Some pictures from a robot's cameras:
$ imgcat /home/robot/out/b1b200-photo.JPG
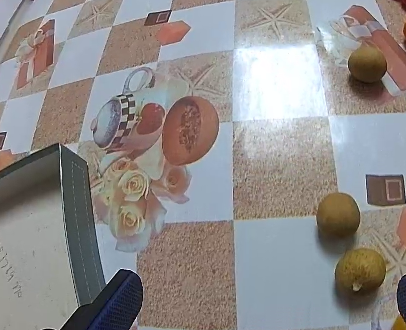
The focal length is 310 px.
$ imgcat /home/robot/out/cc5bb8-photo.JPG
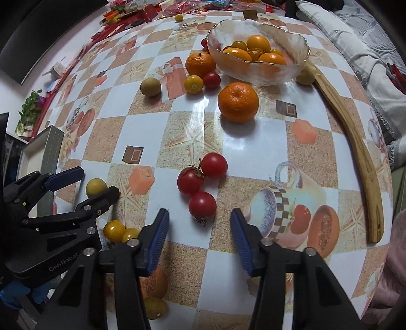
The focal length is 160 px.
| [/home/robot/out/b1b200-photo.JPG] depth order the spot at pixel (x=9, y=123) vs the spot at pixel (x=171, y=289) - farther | The spot at pixel (x=9, y=123). |
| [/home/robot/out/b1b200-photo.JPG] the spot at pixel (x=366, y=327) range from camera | 13 centimetres. |
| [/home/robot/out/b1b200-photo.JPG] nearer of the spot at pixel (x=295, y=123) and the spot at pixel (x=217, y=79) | The spot at pixel (x=295, y=123). |
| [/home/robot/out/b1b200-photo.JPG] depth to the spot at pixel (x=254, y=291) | 16 centimetres. |
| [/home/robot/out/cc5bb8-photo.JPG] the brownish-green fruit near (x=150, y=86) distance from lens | 16 centimetres. |
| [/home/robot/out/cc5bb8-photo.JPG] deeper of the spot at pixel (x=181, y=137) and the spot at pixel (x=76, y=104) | The spot at pixel (x=76, y=104). |
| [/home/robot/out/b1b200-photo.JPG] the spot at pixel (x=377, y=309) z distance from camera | 14 centimetres. |
